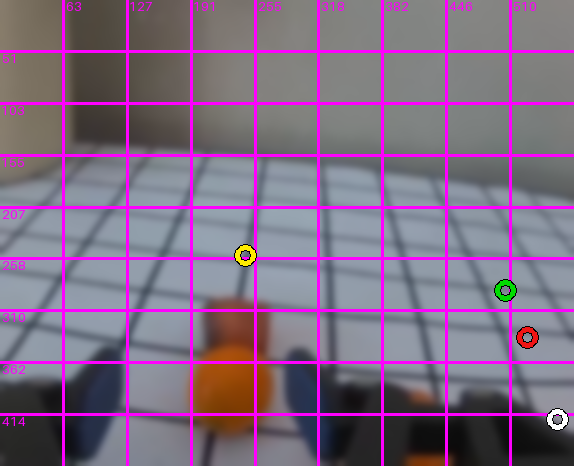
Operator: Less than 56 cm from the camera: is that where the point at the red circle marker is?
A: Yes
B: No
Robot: A
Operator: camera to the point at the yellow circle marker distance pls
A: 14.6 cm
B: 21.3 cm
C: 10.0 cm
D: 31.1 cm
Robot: D
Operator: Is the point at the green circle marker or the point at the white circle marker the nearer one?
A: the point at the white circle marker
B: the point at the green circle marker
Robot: A
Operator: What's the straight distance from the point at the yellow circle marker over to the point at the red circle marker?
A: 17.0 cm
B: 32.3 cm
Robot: A
